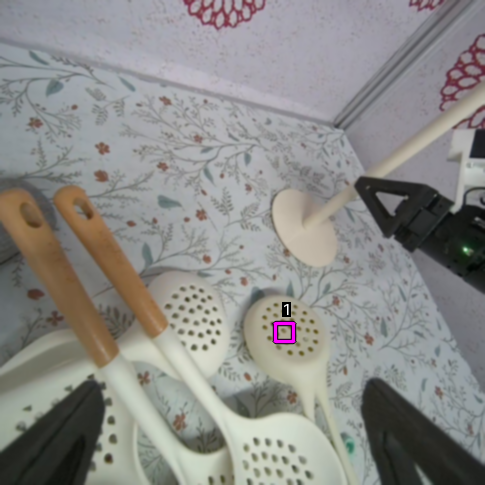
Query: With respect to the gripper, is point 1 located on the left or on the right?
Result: Right
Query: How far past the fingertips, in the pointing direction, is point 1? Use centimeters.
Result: Approximately 16.1cm
